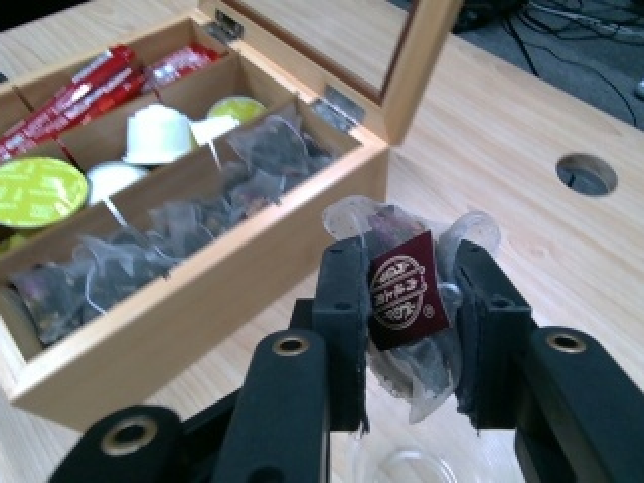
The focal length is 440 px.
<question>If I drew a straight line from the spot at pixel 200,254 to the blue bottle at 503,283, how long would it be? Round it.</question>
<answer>Not visible</answer>
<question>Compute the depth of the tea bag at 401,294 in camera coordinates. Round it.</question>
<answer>9 centimeters</answer>
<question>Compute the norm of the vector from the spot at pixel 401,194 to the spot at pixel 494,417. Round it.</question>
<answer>27 centimeters</answer>
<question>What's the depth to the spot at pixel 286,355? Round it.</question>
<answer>7 centimeters</answer>
